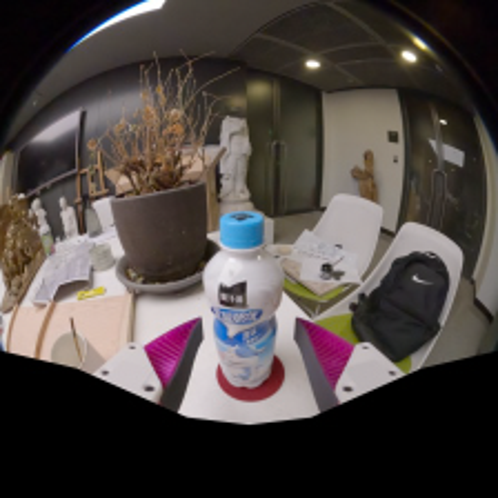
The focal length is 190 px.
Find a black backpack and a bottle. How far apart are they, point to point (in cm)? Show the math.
Black backpack: at (399, 316), depth ≈ 48.1 cm
Bottle: at (243, 283), depth ≈ 11.6 cm
Offset in the image plane ≈ 55.7 cm
Depth offset = 48.1 - 11.6 = 36.5 cm
Distance = √(offset in the image plane² + depth offset²) = √(55.7² + 36.5²) = 66.6 cm
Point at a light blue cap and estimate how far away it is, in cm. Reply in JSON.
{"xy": [238, 230], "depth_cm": 10.7}
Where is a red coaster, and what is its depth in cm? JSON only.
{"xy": [272, 385], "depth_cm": 19.8}
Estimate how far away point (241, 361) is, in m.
0.15
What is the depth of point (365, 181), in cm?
252.5
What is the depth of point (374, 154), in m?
2.60
